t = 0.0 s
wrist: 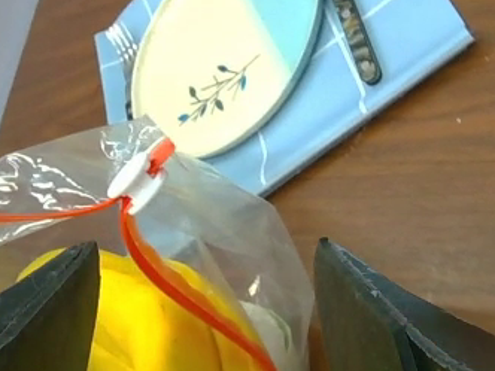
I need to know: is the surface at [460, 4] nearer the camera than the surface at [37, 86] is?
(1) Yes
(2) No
(1) Yes
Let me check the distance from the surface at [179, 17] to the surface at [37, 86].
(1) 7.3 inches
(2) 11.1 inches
(2) 11.1 inches
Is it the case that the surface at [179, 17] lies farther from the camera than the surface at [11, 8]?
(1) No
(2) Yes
(1) No
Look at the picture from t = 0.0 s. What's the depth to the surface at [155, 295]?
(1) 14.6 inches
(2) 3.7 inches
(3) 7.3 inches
(3) 7.3 inches
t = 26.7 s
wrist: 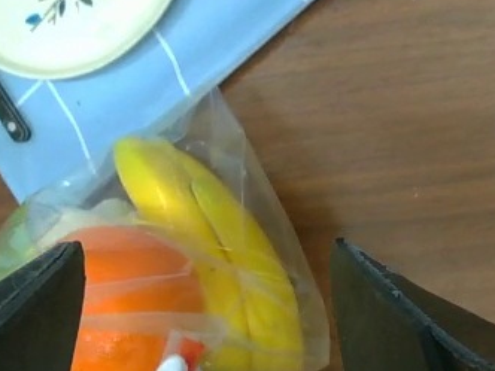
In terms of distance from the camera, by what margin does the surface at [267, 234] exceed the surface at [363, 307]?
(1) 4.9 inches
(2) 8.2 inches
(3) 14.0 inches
(2) 8.2 inches
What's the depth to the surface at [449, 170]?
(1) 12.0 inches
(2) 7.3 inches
(1) 12.0 inches
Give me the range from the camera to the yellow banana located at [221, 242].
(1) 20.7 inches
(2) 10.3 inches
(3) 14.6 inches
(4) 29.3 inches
(2) 10.3 inches
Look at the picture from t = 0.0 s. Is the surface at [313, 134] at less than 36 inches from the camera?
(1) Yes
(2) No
(1) Yes
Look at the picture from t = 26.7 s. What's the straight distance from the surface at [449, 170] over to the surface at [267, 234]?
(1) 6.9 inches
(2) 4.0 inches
(2) 4.0 inches
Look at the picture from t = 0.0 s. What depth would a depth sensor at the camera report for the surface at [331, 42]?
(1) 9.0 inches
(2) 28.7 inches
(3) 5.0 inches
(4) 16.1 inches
(4) 16.1 inches
